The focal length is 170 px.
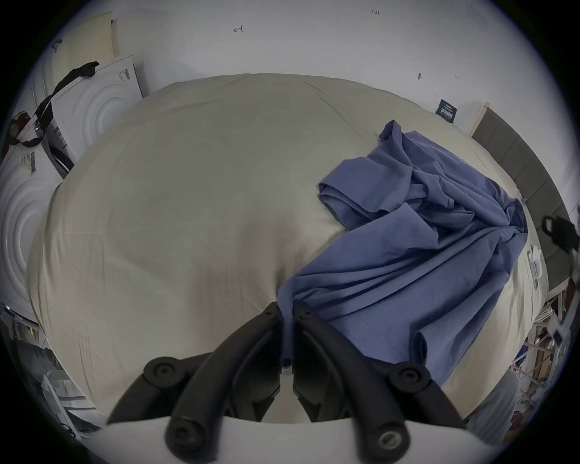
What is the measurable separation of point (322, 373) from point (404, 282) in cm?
10.5

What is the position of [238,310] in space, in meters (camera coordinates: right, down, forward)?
(-0.037, 0.055, 0.110)

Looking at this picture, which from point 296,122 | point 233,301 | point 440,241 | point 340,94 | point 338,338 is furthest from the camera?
point 340,94

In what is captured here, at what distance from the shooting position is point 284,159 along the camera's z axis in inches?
7.44

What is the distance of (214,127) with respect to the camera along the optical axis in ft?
0.742

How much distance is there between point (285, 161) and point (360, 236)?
0.395 feet

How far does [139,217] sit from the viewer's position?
0.463 ft

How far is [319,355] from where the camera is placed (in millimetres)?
63

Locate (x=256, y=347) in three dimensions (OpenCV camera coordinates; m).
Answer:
(-0.016, 0.052, 0.065)

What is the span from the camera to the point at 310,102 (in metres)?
0.299

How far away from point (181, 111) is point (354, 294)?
47.4cm

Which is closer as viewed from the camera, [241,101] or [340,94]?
[241,101]

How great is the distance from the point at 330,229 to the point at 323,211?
19mm

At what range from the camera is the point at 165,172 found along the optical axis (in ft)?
0.571

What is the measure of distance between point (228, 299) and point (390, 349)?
0.132 m

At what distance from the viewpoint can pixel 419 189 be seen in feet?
0.509

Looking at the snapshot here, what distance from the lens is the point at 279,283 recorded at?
122 millimetres

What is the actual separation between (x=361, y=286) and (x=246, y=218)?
0.112 metres

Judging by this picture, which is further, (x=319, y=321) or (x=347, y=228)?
(x=347, y=228)

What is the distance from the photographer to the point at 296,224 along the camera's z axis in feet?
0.481

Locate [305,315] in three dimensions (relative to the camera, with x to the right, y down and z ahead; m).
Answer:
(0.008, 0.047, 0.090)

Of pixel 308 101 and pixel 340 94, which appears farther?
pixel 340 94

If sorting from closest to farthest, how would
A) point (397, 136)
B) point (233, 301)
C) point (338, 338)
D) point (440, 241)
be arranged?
1. point (338, 338)
2. point (233, 301)
3. point (440, 241)
4. point (397, 136)
